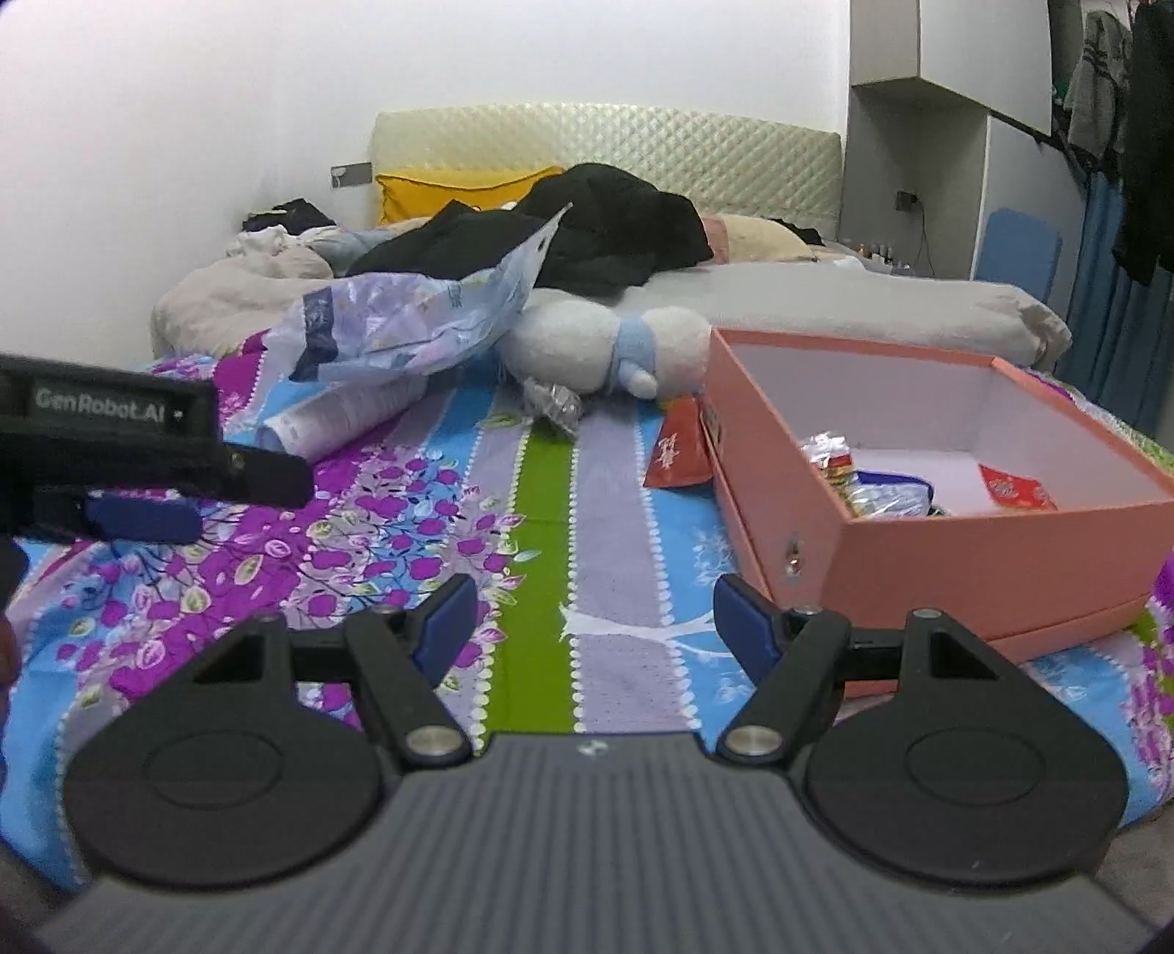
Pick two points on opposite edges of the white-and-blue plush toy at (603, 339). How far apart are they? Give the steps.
Real span ≈ 9.0 cm
Opposite edges: (597, 391), (608, 307)
Apparent span = √((608 - 597)² + (391 - 307)²) = 85 px
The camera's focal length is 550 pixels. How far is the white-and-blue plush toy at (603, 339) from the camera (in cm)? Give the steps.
Distance from the camera = focal length × real span / apparent span = 550 × 9.0 / 85 = 58.2 cm
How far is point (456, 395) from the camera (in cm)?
58.7
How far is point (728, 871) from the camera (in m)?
0.037
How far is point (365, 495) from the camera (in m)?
0.409
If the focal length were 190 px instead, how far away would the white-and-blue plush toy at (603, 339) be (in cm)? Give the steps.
Distance from the camera = focal length × real span / apparent span = 190 × 9.0 / 85 = 20.1 cm
